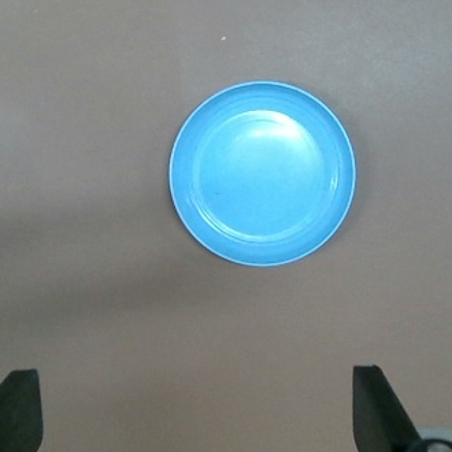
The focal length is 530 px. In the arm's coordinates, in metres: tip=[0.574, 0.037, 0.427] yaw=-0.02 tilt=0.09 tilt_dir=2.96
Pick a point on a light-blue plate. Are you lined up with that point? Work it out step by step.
Light-blue plate: pixel (263, 170)
Spot straight below the gripper: (251, 198)
Offset right in the image ≈ 0.013 m
Offset up in the image ≈ 0.030 m
Image right, in the arm's axes = (cos(yaw), sin(yaw)) = (cos(-0.02), sin(-0.02)) = (1.000, -0.020)
Image up, in the arm's axes = (-sin(yaw), cos(yaw)) = (0.020, 1.000)
Move = offset right · image right + offset up · image up = 0.013 · (1.000, -0.020) + 0.030 · (0.020, 1.000) = (0.014, 0.030) m
New position = tip + move = (0.574, 0.037) + (0.014, 0.030) = (0.588, 0.067) m
Distance to move = √(0.014² + 0.030²) = 0.033 m
Lined up (within 0.02 m)? 0.033 ≥ 0.02, so no
